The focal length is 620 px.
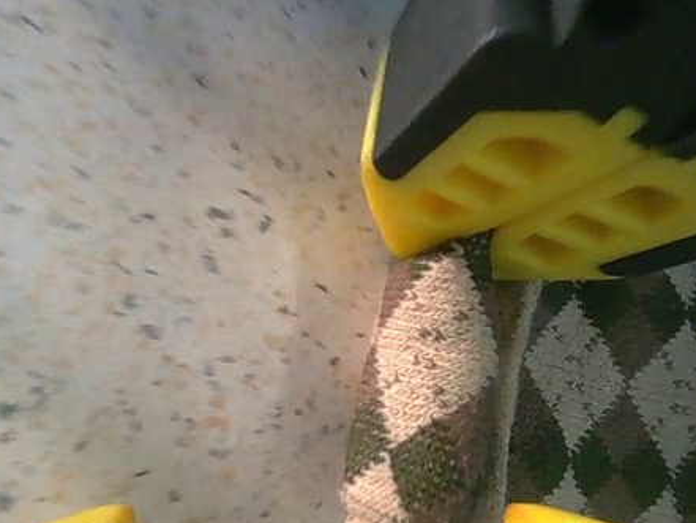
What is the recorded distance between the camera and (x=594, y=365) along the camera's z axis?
0.480 ft

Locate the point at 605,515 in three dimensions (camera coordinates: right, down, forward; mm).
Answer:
(58, 57, 137)

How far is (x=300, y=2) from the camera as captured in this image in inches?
6.15

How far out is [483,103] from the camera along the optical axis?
0.077 metres

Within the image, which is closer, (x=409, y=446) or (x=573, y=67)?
(x=573, y=67)

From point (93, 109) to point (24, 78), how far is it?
15 millimetres

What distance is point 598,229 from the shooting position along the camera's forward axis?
10.1cm

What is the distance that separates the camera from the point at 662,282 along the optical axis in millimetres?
156

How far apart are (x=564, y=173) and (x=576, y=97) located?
0.015 m

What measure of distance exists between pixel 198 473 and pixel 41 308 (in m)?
0.045

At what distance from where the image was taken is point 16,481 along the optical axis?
0.357 ft

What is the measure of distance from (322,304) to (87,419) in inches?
2.14

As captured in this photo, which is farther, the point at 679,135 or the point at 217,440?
the point at 217,440

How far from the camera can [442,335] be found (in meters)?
0.112

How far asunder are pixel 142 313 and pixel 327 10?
8.8 centimetres

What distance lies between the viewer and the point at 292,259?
138mm

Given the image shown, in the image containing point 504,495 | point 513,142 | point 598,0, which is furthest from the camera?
point 504,495

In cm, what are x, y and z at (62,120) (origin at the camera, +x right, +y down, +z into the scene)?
(-6.1, -3.0, 12.9)

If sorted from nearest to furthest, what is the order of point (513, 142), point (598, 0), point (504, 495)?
point (598, 0)
point (513, 142)
point (504, 495)

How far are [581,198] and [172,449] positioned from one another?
3.44 inches

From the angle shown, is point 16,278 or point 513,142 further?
point 16,278

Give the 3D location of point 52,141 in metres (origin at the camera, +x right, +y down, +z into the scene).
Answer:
(-0.062, -0.025, 0.128)

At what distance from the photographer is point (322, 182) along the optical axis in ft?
0.477
